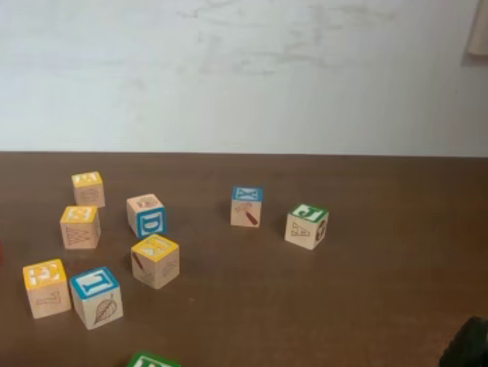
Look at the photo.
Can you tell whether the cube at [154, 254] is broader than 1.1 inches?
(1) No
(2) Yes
2
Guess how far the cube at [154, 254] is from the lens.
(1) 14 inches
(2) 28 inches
1
